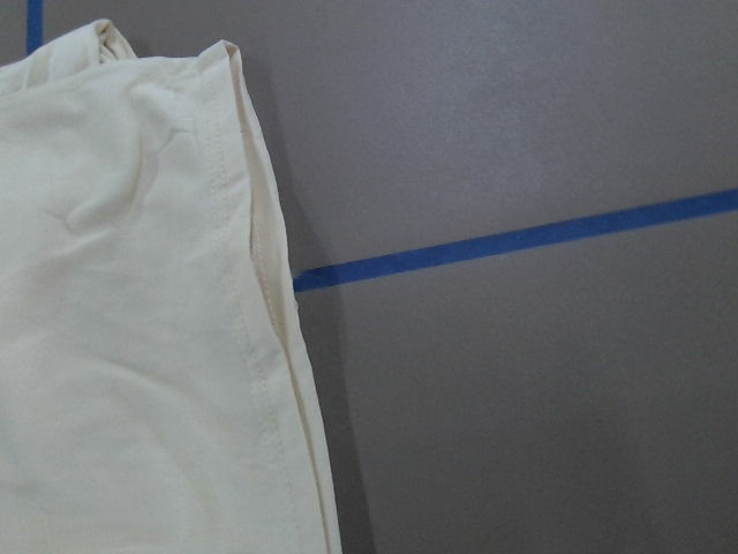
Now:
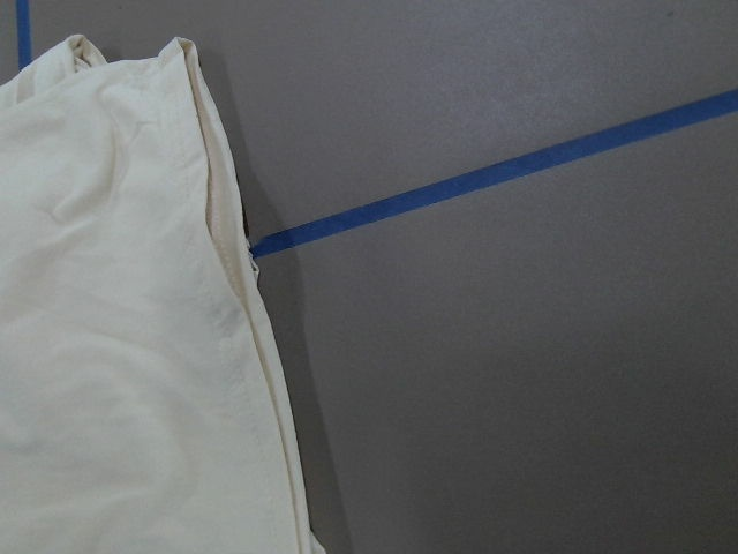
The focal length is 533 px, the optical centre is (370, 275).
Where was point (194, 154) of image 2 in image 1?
[236, 173]
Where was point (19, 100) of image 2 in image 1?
[29, 85]
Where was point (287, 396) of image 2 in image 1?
[326, 451]
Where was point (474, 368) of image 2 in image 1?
[533, 438]
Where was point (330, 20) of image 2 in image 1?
[391, 43]
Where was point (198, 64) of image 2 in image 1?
[242, 72]
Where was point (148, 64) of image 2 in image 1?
[184, 64]
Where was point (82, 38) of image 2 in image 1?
[108, 24]
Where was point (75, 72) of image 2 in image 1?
[100, 62]
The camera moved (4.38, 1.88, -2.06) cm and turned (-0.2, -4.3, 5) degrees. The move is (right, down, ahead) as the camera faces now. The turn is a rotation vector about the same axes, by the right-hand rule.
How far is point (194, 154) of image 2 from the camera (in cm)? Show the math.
In image 1: (236, 173)
Lens distortion: small
Corrected for the turn = (236, 173) rotated by (0.2, 4.3, -5) degrees = (269, 183)
Shift in x = 269 − 194 = 75 px
Pixels from centre = 269 − 370 = -101 px
Depth = (focal length × move right − pixels from centre × move ahead) / shift = (533 × 4.38 − (-101) × (-2.06)) / 75 = (2334.54 − 208.06) / 75 = 2126.48 / 75 = 28.4 cm
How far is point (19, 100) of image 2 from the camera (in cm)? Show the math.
In image 1: (29, 85)
Lens distortion: small
Corrected for the turn = (29, 85) rotated by (0.2, 4.3, -5) degrees = (68, 119)
Shift in x = 68 − 19 = 49 px
Pixels from centre = 68 − 370 = -302 px
Depth = (focal length × move right − pixels from centre × move ahead) / shift = (533 × 4.38 − (-302) × (-2.06)) / 49 = (2334.54 − 622.12) / 49 = 1712.42 / 49 = 34.9 cm
